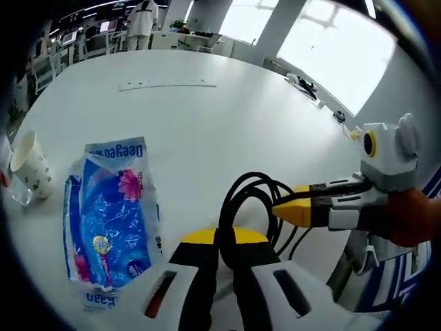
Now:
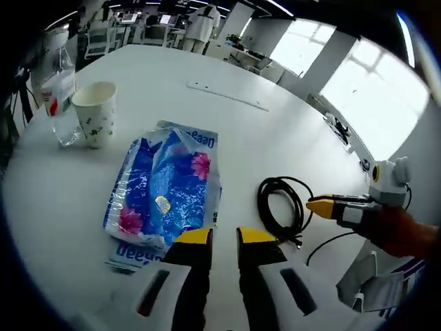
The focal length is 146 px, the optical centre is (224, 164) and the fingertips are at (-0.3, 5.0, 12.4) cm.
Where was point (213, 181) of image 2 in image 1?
[150, 197]
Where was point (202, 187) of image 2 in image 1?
[135, 211]
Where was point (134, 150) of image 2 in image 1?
[68, 191]
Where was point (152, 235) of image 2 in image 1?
[97, 282]
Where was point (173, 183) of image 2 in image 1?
[105, 216]
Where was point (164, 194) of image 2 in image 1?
[99, 232]
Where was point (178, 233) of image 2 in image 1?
[126, 271]
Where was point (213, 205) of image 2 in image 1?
[154, 228]
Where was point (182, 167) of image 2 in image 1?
[111, 194]
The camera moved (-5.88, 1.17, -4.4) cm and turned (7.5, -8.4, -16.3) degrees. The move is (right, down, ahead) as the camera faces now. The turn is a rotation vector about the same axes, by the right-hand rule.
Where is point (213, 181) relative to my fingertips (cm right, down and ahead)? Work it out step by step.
Match in image 1: (150, 197)
Lens distortion: too large to triangulate
Depth ≈ 19.7 cm
Right of the camera = (x - centre x) × depth / focal length = (213 - 224) × 19.7 / 146 = -1.5 cm
Down from the camera = (y - centre y) × depth / focal length = (181 - 164) × 19.7 / 146 = 2.3 cm
From the fingertips = (right, down, depth) - fingertips = (-1.5, 2.3, 19.7) - (-0.3, 5.0, 12.4) = (-1.2, -2.7, 7.3) cm
If I closed now, would that point be between the fingertips? no
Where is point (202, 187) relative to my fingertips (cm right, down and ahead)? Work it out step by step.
Match in image 1: (135, 211)
Lens distortion: too large to triangulate
Depth ≈ 18.0 cm
Right of the camera = (x - centre x) × depth / focal length = (202 - 224) × 18.0 / 146 = -2.7 cm
Down from the camera = (y - centre y) × depth / focal length = (187 - 164) × 18.0 / 146 = 2.8 cm
From the fingertips = (right, down, depth) - fingertips = (-2.7, 2.8, 18.0) - (-0.3, 5.0, 12.4) = (-2.4, -2.2, 5.6) cm
If I closed now, would that point be between the fingertips? no
